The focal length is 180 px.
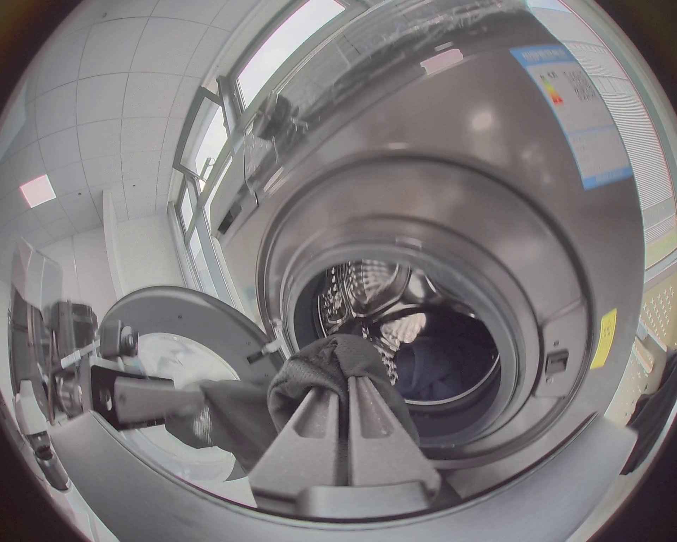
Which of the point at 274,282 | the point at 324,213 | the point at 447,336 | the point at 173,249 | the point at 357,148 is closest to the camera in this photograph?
the point at 357,148

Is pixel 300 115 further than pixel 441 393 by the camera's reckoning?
No

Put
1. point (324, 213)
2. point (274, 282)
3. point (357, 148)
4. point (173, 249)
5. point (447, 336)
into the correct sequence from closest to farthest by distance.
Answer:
point (357, 148), point (324, 213), point (274, 282), point (447, 336), point (173, 249)

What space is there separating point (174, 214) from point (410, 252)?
13.968 ft

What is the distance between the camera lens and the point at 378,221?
15.6 centimetres

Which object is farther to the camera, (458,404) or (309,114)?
(458,404)

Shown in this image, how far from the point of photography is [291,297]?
255 mm

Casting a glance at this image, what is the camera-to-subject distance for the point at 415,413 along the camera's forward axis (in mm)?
257

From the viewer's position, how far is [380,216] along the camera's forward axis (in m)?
0.15

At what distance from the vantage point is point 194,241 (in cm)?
263.4

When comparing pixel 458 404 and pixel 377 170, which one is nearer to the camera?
pixel 377 170

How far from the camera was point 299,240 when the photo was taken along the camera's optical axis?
22.0cm

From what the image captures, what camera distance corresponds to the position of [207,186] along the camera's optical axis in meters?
1.87

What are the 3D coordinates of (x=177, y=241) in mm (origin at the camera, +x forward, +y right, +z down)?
(2680, -2990, -554)

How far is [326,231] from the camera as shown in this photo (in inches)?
7.57

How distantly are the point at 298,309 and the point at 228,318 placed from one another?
5.02 inches

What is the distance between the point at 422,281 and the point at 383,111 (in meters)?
0.38

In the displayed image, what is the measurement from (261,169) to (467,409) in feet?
1.40

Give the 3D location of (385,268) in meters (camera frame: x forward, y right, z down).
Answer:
(0.476, 0.123, -0.007)

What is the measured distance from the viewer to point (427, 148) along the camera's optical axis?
0.11 metres

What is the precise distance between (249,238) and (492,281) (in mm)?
304

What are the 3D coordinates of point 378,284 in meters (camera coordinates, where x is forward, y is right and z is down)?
(0.500, 0.111, 0.038)

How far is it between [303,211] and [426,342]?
361mm
